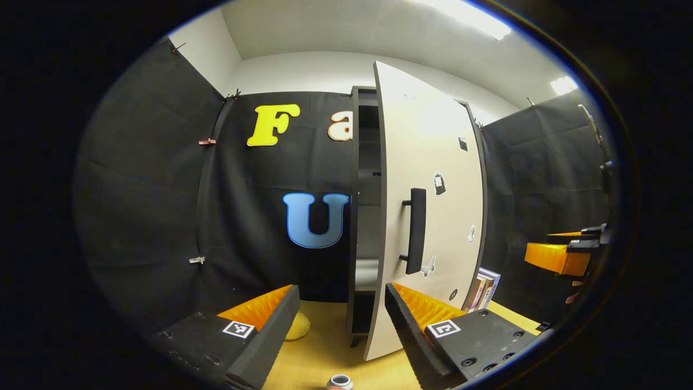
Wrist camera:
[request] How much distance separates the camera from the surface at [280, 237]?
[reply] 0.830 metres
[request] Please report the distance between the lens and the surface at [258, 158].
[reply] 0.858 metres
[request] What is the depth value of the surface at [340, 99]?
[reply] 0.989 metres
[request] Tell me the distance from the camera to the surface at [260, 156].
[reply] 0.861 metres
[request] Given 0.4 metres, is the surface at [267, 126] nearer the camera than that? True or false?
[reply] false
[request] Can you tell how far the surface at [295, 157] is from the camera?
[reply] 0.885 metres
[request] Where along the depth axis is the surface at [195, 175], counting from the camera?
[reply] 0.717 metres
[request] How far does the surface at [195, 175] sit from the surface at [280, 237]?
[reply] 0.607 metres
